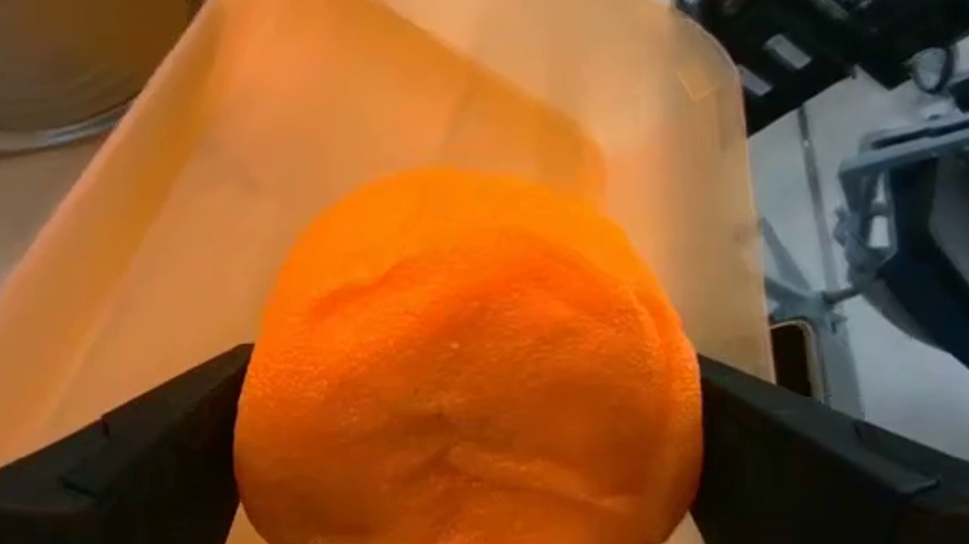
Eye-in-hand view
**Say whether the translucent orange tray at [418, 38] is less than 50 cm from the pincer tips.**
Yes.

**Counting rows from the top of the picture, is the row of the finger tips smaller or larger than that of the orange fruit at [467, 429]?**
Smaller.

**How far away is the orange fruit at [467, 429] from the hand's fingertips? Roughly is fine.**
3 cm.

